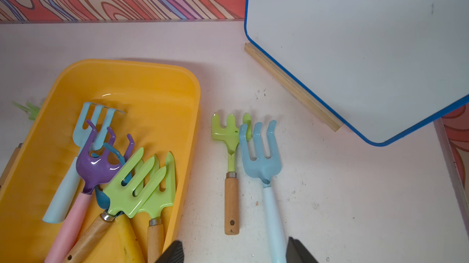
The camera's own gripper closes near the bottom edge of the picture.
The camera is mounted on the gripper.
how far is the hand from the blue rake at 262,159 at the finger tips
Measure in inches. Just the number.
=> 8.2
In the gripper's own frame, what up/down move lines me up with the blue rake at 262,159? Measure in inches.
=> 2.2 down
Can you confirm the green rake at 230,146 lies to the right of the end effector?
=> no
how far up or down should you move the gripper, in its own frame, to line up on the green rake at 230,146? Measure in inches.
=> 1.6 down
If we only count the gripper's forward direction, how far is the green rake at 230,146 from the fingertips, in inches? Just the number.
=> 8.4
